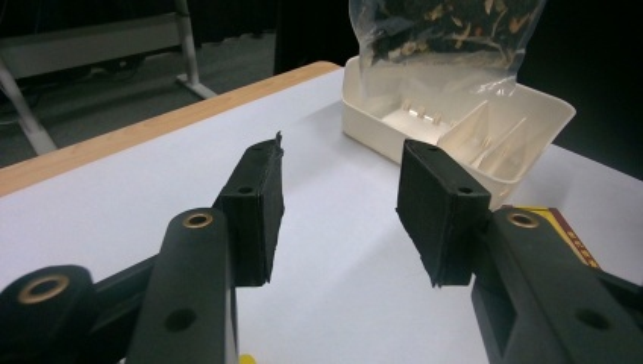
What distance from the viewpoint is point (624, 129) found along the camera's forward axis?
47.4 centimetres

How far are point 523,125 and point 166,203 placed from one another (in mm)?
406

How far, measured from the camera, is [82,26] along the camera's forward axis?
4.689 feet

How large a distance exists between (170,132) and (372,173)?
0.261m

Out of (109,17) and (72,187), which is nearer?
(72,187)

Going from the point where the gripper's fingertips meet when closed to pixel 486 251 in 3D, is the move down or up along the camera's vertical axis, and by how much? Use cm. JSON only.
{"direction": "down", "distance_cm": 2.1}

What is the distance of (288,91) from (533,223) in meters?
0.482

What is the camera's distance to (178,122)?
1.467ft

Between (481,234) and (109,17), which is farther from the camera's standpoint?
(109,17)

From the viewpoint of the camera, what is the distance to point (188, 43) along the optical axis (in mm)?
1705

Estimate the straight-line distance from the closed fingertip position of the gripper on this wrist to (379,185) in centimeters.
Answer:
27.1

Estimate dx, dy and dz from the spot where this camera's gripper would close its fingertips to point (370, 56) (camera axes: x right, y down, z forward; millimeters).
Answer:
(34, -94, 150)

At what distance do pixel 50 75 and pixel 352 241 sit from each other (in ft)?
6.946

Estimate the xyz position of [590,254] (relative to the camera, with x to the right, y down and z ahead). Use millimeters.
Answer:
(269, 72, 326)

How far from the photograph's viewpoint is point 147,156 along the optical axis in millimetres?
367

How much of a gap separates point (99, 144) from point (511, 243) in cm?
46.2

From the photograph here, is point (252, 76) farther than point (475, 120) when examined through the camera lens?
Yes

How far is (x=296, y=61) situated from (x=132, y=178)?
1.326 metres

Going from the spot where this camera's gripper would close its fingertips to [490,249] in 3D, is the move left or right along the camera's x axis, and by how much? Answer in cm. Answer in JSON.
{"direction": "right", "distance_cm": 3.4}

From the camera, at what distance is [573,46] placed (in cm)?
47.0

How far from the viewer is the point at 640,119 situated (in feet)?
1.505

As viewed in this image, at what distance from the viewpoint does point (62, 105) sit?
63.81 inches

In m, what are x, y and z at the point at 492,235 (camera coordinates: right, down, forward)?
(0.039, 0.012, 0.075)

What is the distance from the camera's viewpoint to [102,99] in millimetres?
1694

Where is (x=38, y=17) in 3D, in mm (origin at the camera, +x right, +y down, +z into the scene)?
(-1150, -671, 1332)

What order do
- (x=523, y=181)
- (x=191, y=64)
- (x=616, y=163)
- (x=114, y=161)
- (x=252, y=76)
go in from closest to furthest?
(x=114, y=161)
(x=523, y=181)
(x=616, y=163)
(x=191, y=64)
(x=252, y=76)

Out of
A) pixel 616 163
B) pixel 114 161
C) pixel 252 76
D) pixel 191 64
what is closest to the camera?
pixel 114 161
